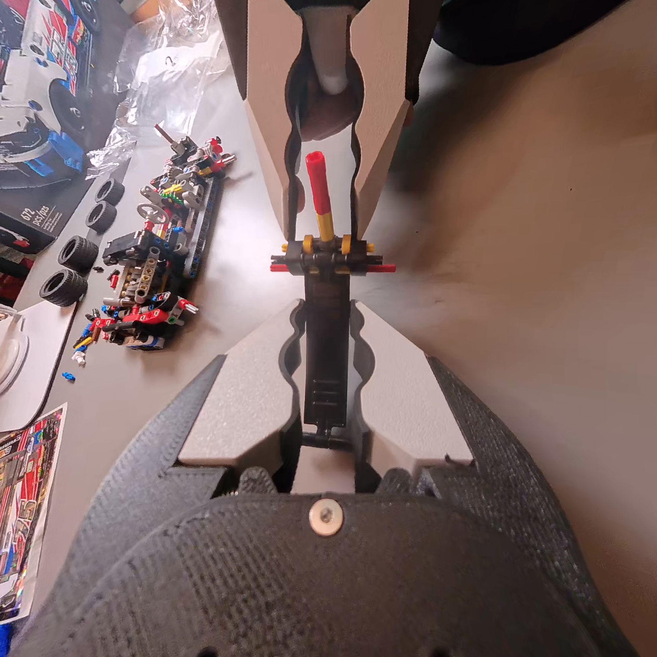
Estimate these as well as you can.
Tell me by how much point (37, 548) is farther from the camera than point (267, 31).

10.1 cm.

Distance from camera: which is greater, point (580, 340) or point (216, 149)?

Point (216, 149).

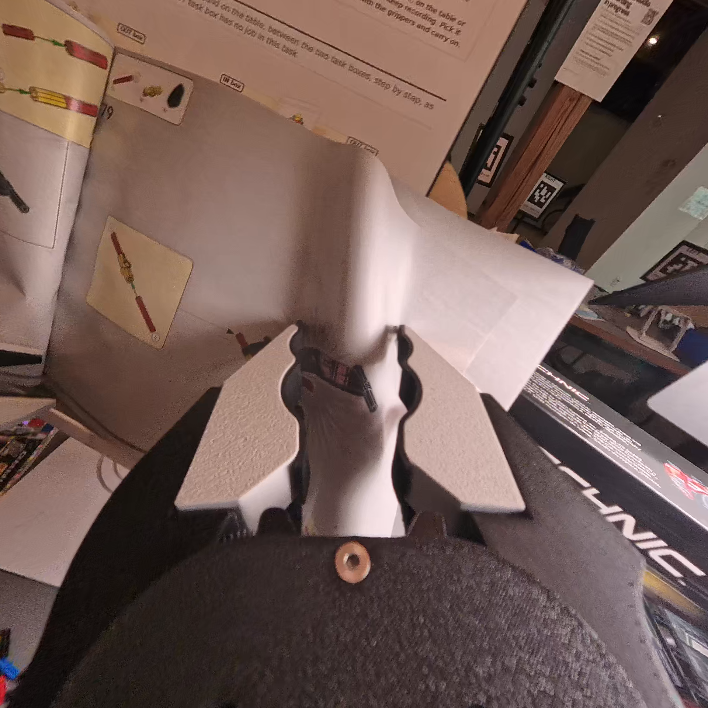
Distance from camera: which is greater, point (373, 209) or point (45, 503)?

Point (45, 503).

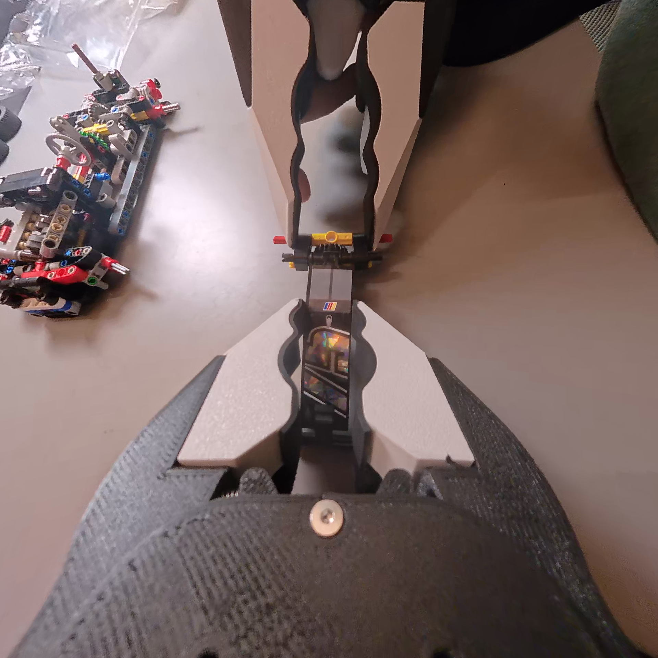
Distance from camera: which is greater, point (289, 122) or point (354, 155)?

Point (354, 155).

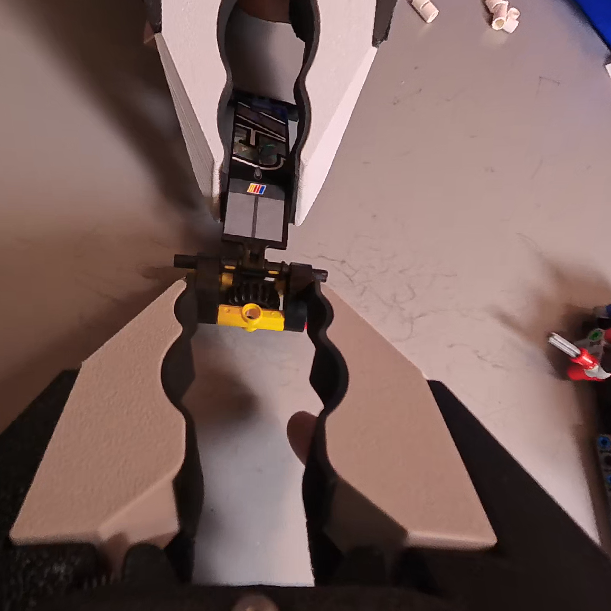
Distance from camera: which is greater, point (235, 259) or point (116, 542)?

Point (235, 259).

